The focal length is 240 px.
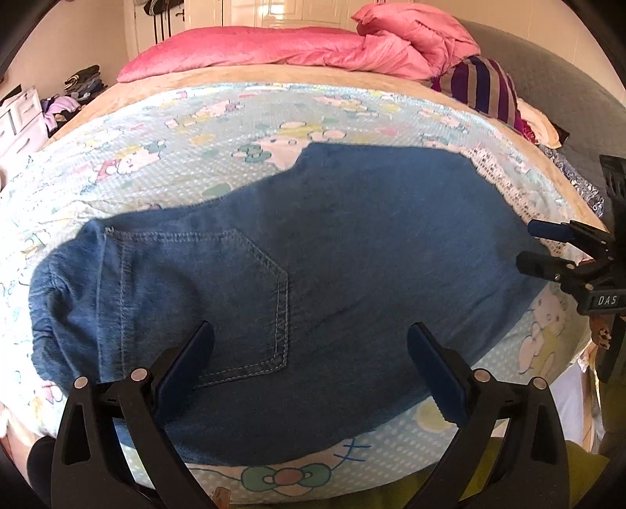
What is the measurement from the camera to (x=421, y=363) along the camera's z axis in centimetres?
8.9

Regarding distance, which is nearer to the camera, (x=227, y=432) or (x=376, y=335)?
(x=227, y=432)

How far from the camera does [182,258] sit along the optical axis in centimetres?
14.0

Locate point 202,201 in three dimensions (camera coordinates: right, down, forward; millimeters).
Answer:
(-96, -50, 194)

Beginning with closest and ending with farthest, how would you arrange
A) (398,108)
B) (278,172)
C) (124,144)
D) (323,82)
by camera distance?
(278,172)
(124,144)
(398,108)
(323,82)

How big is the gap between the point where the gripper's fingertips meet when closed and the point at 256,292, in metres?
0.04

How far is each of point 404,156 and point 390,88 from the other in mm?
463

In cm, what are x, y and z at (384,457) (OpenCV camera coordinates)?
(4.2, 11.6, 9.8)

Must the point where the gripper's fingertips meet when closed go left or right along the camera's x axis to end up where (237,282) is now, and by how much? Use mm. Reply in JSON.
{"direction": "left", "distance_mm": 44}

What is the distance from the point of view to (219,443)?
8.1 centimetres

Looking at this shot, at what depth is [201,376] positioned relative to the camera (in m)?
0.10

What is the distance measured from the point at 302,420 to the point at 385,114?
44.0cm

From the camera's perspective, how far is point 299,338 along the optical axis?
122 millimetres

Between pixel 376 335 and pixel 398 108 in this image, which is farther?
pixel 398 108

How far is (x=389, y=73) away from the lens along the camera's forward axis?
656mm

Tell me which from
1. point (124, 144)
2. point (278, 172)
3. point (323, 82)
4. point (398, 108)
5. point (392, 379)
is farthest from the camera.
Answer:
point (323, 82)

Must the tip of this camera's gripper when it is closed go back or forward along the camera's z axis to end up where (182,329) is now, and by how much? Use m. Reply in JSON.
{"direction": "back", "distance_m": 0.025}

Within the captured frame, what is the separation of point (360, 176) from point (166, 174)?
0.20 m

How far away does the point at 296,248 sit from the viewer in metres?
0.16

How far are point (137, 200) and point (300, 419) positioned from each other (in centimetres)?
23.7

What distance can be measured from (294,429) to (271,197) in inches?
6.26

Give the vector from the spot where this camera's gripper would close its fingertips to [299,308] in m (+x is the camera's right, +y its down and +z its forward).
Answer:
(-0.006, -0.006, 0.003)

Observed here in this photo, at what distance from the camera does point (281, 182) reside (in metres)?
0.19

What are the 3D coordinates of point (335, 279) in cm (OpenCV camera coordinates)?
(1.5, 1.4, 14.7)

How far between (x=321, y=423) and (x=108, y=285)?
0.435 feet

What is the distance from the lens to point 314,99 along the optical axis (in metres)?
0.36

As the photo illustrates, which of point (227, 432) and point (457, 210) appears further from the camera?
point (457, 210)
